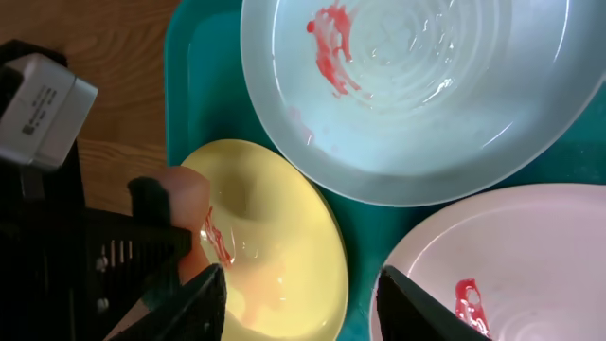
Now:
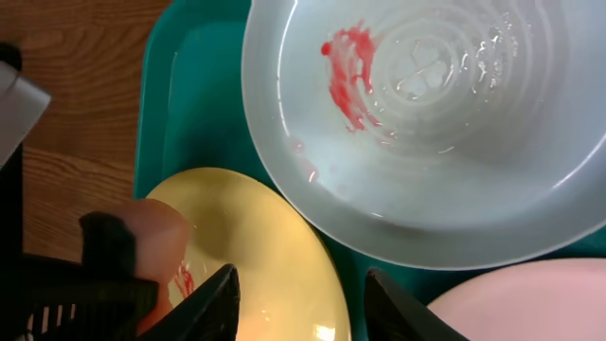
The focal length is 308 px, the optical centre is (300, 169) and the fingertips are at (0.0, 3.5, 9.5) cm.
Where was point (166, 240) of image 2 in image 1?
[193, 194]
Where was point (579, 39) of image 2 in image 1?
out of view
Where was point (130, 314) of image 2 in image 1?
[171, 253]
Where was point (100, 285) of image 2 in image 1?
[146, 229]
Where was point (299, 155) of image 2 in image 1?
[297, 122]
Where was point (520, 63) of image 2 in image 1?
[472, 23]
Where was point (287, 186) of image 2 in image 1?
[288, 149]
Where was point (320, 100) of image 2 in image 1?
[309, 73]
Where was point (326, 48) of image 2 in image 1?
[310, 26]
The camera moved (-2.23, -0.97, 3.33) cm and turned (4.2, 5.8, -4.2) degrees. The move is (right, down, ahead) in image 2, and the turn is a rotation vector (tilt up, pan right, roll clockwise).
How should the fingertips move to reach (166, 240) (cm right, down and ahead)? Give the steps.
Match in image 1: (193, 194)
Lens distortion: small
Corrected for the turn = (193, 194) rotated by (-4.2, -5.8, 4.2) degrees = (153, 209)
Disparity in y = 209 - 240 = -31 px
Pixels from centre = 209 - 169 = 40 px
Depth = (focal length * move down - pixels from centre * move ahead) / disparity = (308 * (-0.97) - 40 * 3.33) / (-31) = (-298.76 - 133.2) / (-31) = -431.96 / (-31) = 13.9 cm
Right of the camera = (x - centre x) * depth / focal length = (166 - 300) * 13.9 / 308 = -6.0 cm
Down from the camera = (y - centre y) * depth / focal length = (240 - 169) * 13.9 / 308 = 3.2 cm
From the fingertips = (right, down, depth) - fingertips = (-6.0, 3.2, 13.9) - (0.0, 3.5, 9.5) = (-6.0, -0.3, 4.4) cm
Is that point where the fingertips would close? no
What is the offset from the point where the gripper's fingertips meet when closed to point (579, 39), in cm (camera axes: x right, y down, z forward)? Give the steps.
Match in image 1: out of view, so can't triangulate
Depth ~ 12.6 cm
Right of the camera = (x - centre x) * depth / focal length = (579 - 300) * 12.6 / 308 = 11.4 cm
Down from the camera = (y - centre y) * depth / focal length = (39 - 169) * 12.6 / 308 = -5.3 cm
From the fingertips = (right, down, depth) - fingertips = (11.4, -5.3, 12.6) - (0.0, 3.5, 9.5) = (11.4, -8.8, 3.1) cm
Is that point where the fingertips would close? no
